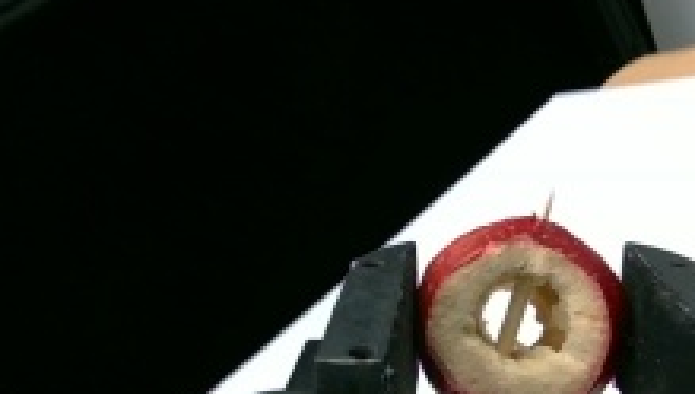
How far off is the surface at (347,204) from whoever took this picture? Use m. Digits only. 1.297
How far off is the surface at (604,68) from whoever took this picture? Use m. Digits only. 1.415
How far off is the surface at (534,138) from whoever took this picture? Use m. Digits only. 0.546
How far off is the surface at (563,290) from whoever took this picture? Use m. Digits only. 0.077
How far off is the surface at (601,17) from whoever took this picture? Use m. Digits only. 1.359
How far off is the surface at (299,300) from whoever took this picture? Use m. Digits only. 1.278
